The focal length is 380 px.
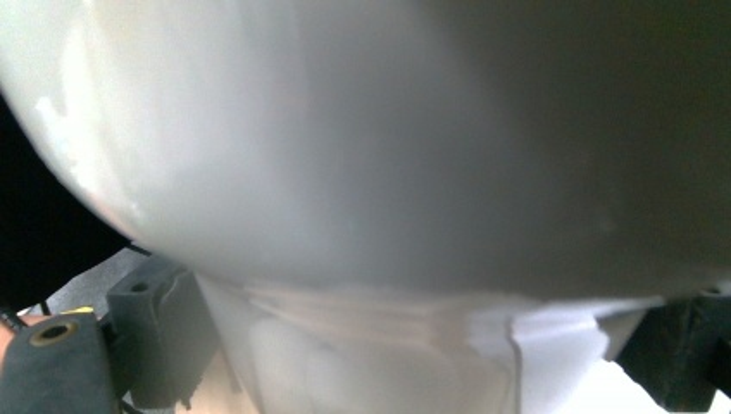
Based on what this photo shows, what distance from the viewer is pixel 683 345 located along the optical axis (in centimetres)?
6.4

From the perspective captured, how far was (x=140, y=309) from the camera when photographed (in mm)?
65

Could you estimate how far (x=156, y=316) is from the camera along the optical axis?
65 mm

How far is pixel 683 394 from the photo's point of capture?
66 mm
